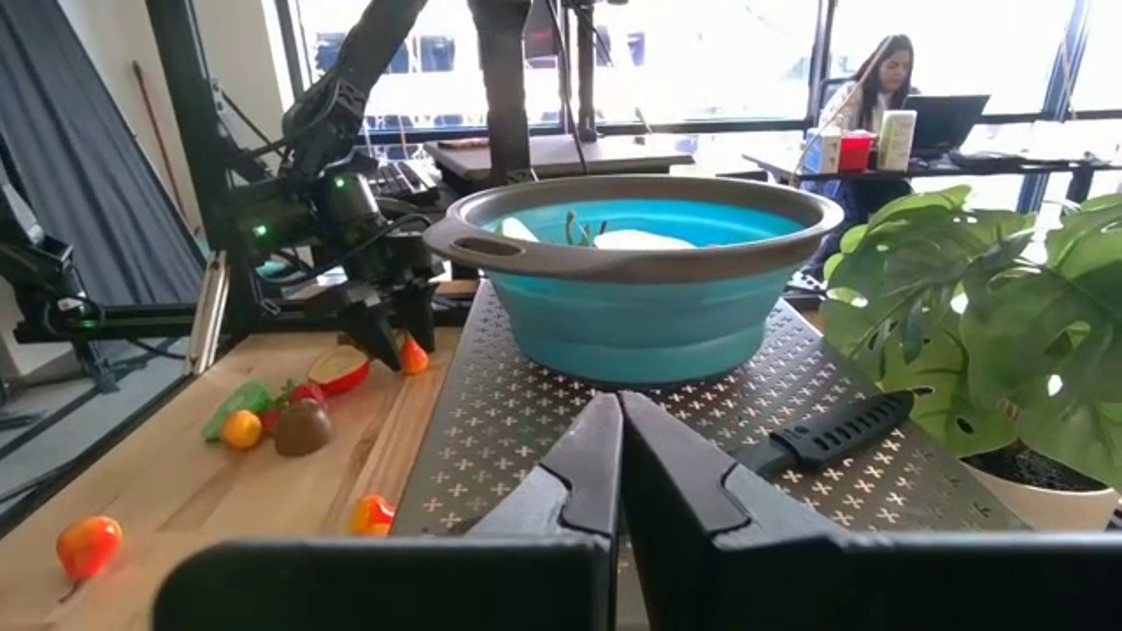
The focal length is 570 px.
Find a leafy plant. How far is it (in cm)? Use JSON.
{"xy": [972, 312], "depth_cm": 24.4}
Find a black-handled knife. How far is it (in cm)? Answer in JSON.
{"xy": [812, 444], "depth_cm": 22.3}
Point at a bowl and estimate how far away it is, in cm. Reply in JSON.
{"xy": [628, 316], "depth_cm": 24.1}
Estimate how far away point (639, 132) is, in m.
3.490
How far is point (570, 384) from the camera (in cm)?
28.7
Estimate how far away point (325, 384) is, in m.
0.544
